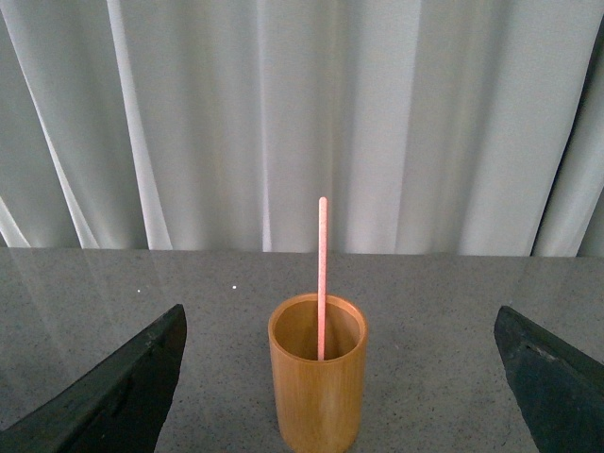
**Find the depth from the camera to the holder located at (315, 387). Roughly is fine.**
approx. 29 cm

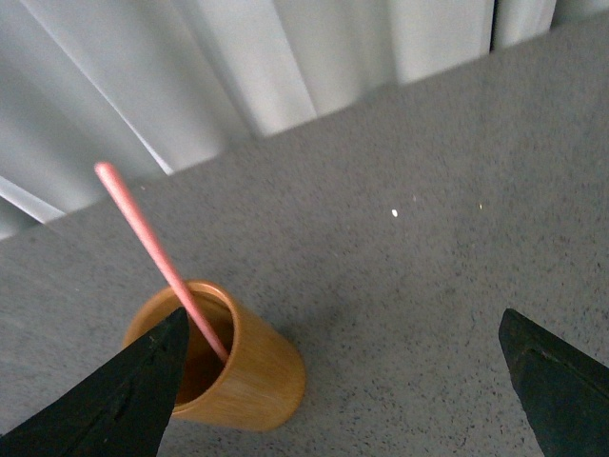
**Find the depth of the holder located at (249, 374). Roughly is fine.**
approx. 23 cm

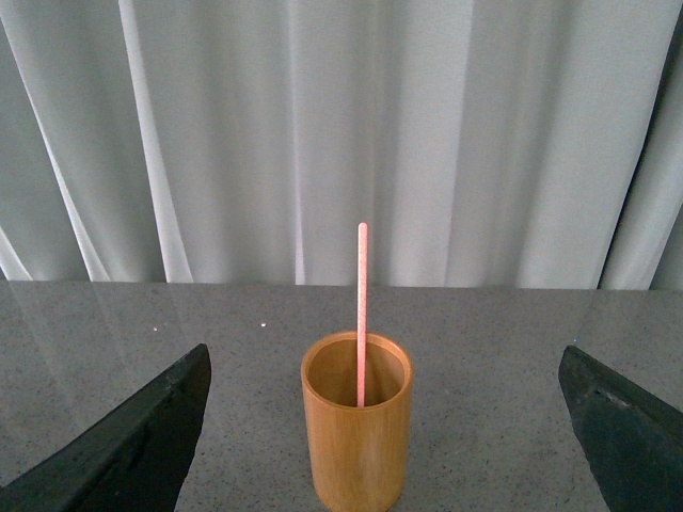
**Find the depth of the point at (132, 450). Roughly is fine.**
approx. 7 cm

